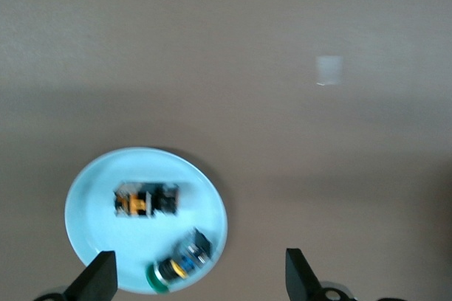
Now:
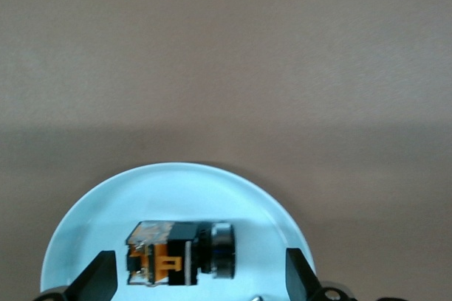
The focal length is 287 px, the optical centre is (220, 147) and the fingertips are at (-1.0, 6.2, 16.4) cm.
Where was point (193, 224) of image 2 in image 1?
[154, 184]
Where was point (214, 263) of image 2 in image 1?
[164, 206]
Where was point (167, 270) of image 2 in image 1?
[138, 209]
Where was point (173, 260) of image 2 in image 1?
[141, 204]
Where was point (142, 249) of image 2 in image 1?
[124, 198]
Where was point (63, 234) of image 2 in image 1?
[77, 188]
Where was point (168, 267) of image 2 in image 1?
[139, 208]
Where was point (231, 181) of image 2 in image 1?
[177, 160]
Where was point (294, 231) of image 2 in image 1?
[214, 192]
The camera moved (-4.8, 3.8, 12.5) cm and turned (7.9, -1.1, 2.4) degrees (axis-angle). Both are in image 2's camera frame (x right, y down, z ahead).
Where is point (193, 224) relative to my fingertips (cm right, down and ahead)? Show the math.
Match in image 1: (154, 184)
Lens distortion: small
Without the rotation = (154, 184) rotated by (-7.9, 1.1, -2.4) degrees = (160, 228)
Parallax in x = 160 - 193 = -33 px
Pixels from centre = 160 - 220 = -60 px
Depth = (focal length · move right - pixels from centre · move ahead) / parallax = (287 · (-4.8) - (-60) · 12.5) / (-33) = (-1377.6 - (-750)) / (-33) = -627.6 / (-33) = 19.0 cm
Right of the camera = (x - centre x) · depth / focal length = (193 - 220) · 19.0 / 287 = -1.8 cm
Down from the camera = (y - centre y) · depth / focal length = (224 - 147) · 19.0 / 287 = 5.1 cm
Offset = (right, down, depth) - fingertips = (-1.8, 5.1, 19.0) - (-1.0, 6.2, 16.4) = (-0.8, -1.1, 2.6) cm
Between the fingers? no
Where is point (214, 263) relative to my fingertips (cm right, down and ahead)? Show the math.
Match in image 1: (164, 206)
Lens distortion: small
Without the rotation = (164, 206) rotated by (-7.9, 1.1, -2.4) degrees = (171, 251)
Parallax in x = 171 - 214 = -43 px
Pixels from centre = 171 - 220 = -49 px
Depth = (focal length · move right - pixels from centre · move ahead) / parallax = (287 · (-4.8) - (-49) · 12.5) / (-43) = (-1377.6 - (-612.5)) / (-43) = -765.1 / (-43) = 17.8 cm
Right of the camera = (x - centre x) · depth / focal length = (214 - 220) · 17.8 / 287 = -0.4 cm
Down from the camera = (y - centre y) · depth / focal length = (263 - 147) · 17.8 / 287 = 7.2 cm
Offset = (right, down, depth) - fingertips = (-0.4, 7.2, 17.8) - (-1.0, 6.2, 16.4) = (0.6, 1.0, 1.4) cm
Between the fingers? maybe
